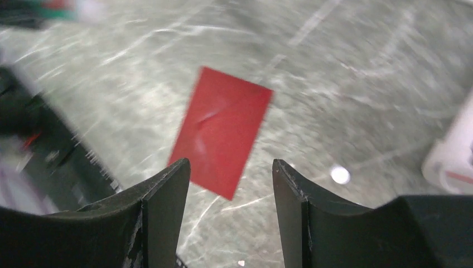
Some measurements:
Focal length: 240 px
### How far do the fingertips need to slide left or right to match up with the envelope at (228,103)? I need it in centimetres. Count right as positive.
-1.2

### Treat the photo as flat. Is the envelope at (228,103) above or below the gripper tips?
above

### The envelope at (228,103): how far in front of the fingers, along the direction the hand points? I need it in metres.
0.168

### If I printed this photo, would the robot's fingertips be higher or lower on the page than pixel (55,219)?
higher

